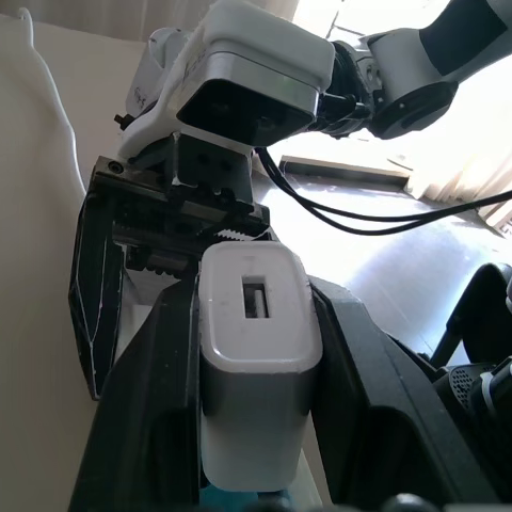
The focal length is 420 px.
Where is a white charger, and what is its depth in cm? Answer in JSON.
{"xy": [255, 368], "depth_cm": 7.1}
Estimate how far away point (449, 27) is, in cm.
28.2
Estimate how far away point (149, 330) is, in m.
0.07
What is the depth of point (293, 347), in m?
0.07
